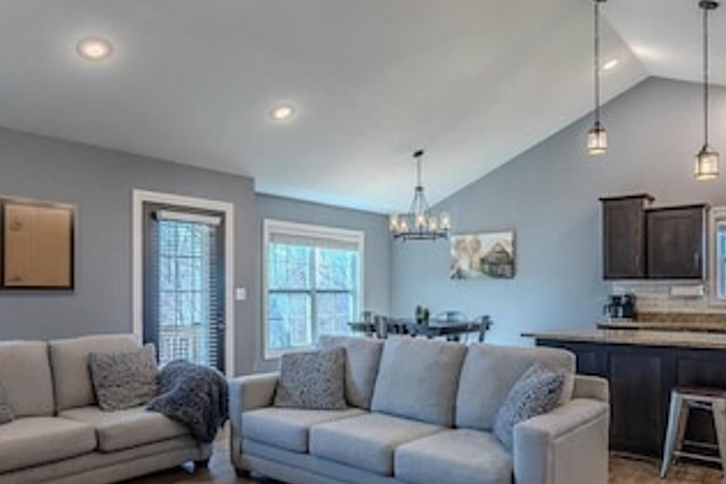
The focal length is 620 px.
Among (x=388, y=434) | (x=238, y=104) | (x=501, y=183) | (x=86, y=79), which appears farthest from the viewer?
(x=501, y=183)

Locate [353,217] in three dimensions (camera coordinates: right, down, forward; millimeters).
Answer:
(-148, -300, 8484)

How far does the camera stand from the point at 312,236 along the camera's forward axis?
7.82 meters

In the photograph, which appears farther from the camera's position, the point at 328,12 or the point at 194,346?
the point at 194,346

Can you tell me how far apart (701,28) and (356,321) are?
15.4 feet

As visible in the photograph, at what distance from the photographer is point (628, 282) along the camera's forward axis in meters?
7.03

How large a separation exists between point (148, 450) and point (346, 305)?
15.5ft

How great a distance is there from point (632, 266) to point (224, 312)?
14.1 feet

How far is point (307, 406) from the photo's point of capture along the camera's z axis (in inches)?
159

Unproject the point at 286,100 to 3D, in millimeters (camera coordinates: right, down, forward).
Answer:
(-633, -1133, 5136)

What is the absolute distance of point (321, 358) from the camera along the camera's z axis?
4217 millimetres

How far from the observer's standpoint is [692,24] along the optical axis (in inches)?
194

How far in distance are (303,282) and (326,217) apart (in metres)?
0.89

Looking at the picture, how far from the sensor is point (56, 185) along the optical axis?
4746 mm

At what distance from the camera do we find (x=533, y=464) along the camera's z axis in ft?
9.09

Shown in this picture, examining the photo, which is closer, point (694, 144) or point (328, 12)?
point (328, 12)

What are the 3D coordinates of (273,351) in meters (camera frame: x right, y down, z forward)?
(-1.07, 1.31, 7.22)

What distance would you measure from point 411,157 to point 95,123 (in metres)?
3.43

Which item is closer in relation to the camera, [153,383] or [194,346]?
[153,383]

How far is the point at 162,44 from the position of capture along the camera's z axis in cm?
407

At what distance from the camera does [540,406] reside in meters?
3.09

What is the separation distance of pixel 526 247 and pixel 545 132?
140 centimetres

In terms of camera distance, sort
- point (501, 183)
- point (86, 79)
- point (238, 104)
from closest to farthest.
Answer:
1. point (86, 79)
2. point (238, 104)
3. point (501, 183)
